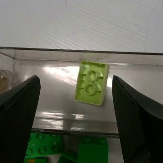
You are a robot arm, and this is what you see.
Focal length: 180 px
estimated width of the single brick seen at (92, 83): 35 millimeters
